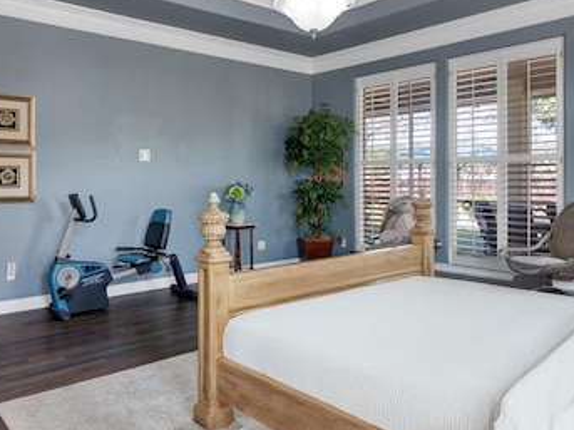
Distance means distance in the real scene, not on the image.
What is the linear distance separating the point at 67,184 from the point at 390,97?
12.2ft

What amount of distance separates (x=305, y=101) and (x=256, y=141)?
104cm

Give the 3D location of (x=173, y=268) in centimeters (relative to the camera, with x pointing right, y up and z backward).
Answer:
(-114, -52, -508)

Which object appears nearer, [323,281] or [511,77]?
[323,281]

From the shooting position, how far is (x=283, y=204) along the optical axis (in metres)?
6.79

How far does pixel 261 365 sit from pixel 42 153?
11.0 ft

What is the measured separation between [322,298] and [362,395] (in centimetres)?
91

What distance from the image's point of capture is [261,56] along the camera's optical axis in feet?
20.5

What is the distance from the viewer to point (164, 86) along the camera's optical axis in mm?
5363

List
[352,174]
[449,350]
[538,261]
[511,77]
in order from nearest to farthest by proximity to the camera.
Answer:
[449,350]
[538,261]
[511,77]
[352,174]

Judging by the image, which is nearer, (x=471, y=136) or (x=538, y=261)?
(x=538, y=261)

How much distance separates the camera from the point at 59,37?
4549mm

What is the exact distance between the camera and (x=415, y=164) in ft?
19.5

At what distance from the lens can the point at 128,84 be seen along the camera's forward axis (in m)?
5.06

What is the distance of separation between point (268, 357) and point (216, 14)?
3.66 metres

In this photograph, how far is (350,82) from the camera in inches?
255

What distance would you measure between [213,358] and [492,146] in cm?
399

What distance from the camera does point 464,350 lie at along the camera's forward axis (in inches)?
77.0

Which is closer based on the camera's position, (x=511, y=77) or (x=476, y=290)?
(x=476, y=290)

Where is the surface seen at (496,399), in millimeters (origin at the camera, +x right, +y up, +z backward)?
(585, -517, -1558)

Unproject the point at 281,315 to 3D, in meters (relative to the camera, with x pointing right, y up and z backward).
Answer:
(-0.03, -0.45, -2.39)

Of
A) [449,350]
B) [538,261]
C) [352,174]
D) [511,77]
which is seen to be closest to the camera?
[449,350]

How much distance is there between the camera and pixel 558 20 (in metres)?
4.82
